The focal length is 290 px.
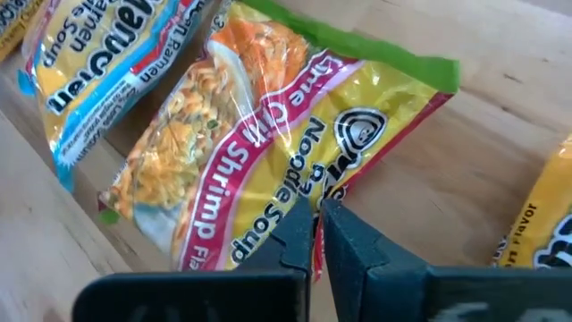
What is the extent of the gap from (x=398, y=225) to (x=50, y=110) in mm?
178

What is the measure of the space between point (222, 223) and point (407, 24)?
0.12 m

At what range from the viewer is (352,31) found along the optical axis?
0.15m

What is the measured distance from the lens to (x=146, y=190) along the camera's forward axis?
0.12 metres

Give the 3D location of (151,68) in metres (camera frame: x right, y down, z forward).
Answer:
(-0.071, -0.047, 0.146)

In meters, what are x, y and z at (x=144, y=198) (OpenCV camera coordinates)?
(-0.063, 0.016, 0.123)

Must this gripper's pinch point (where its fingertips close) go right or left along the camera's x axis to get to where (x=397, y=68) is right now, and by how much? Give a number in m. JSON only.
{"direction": "right", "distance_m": 0.029}

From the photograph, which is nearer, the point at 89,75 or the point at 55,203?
the point at 89,75

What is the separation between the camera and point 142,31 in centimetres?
14.5

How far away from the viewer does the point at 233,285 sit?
0.114 feet

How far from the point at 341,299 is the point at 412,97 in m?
0.07

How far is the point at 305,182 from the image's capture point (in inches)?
4.22

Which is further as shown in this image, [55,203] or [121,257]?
[55,203]

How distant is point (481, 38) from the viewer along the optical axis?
12.6 centimetres

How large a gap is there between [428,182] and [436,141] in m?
0.02

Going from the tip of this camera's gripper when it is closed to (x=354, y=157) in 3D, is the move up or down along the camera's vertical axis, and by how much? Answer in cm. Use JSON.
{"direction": "up", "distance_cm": 2.0}

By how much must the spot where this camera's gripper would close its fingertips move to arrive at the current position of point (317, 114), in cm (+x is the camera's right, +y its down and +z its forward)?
(0.0, -3.7, 0.2)

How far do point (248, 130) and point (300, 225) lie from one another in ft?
0.16

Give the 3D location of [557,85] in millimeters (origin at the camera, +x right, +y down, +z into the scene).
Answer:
(106, -30, 114)

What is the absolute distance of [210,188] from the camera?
115 mm

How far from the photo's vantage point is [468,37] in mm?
128

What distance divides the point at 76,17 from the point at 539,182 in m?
0.22

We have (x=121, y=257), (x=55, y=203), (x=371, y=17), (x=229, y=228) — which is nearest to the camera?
(x=229, y=228)

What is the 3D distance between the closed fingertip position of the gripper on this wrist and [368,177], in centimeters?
3.6

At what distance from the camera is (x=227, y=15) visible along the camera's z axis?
0.13 m

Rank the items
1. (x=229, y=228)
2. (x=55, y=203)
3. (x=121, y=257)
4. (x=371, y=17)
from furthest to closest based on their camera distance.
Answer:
(x=55, y=203) → (x=121, y=257) → (x=371, y=17) → (x=229, y=228)

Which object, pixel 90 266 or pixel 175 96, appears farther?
pixel 90 266
